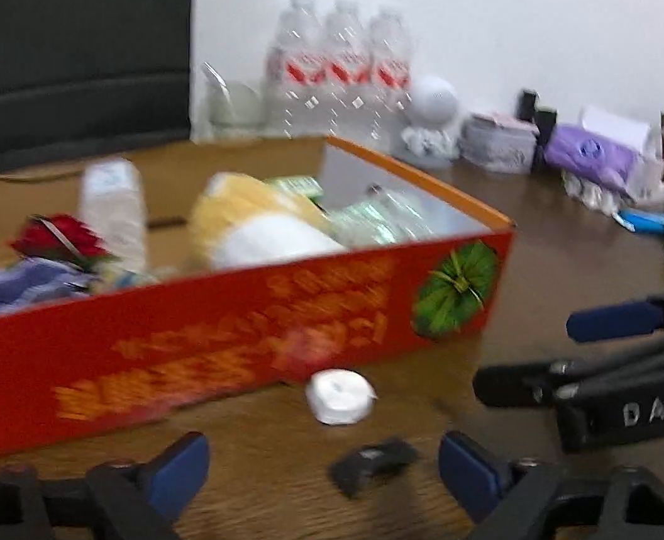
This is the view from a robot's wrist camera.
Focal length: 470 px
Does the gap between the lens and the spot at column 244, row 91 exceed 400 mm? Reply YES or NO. YES
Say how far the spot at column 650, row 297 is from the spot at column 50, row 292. About 294 mm
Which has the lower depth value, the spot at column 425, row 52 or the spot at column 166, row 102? The spot at column 166, row 102
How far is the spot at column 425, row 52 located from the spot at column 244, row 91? About 284 mm
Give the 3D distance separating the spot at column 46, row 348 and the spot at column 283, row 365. About 103 mm
